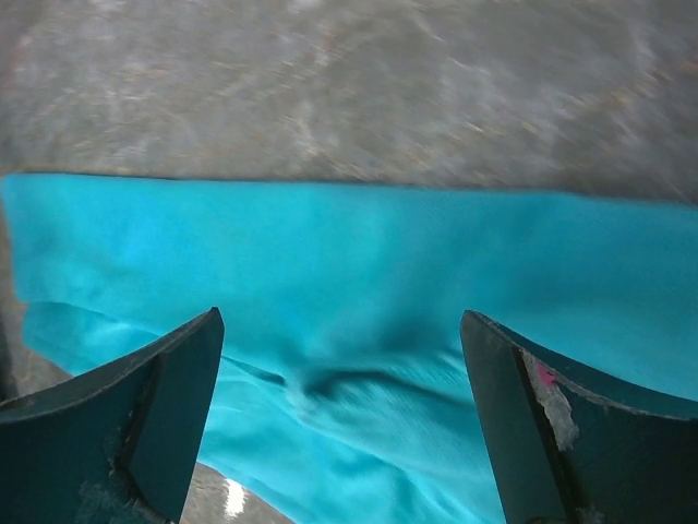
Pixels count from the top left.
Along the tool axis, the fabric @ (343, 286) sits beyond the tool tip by 5 cm.
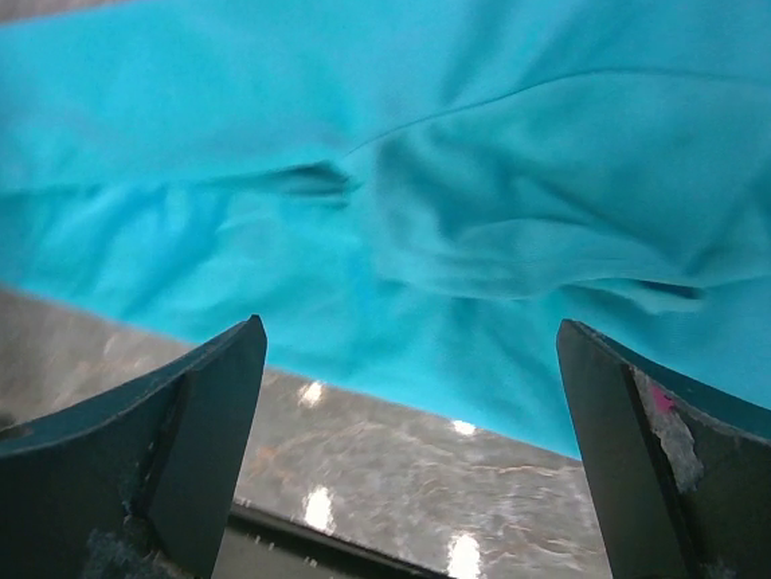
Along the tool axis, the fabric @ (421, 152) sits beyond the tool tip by 9 cm.
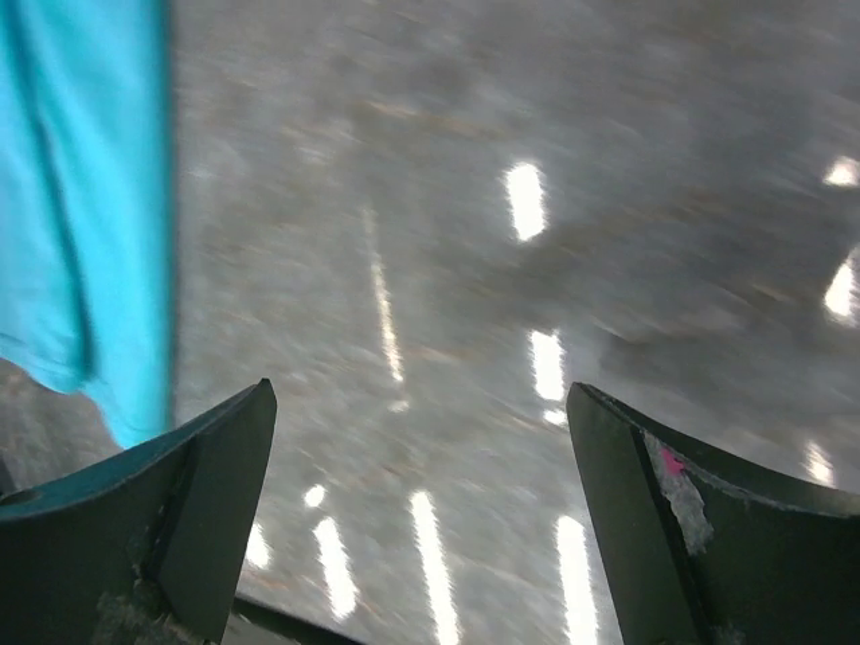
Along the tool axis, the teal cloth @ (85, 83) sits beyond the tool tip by 15 cm.
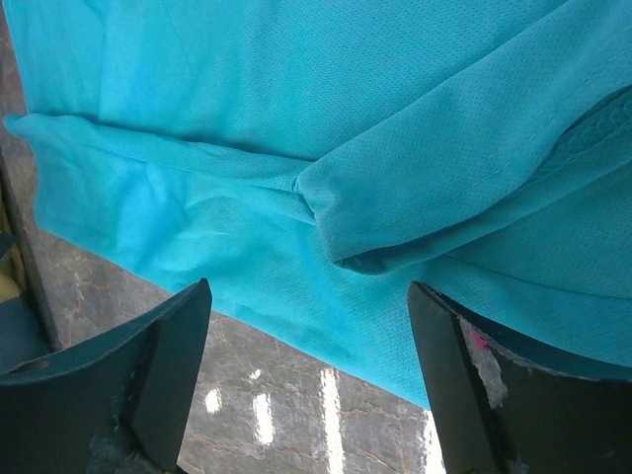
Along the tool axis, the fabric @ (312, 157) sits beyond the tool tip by 7 cm.
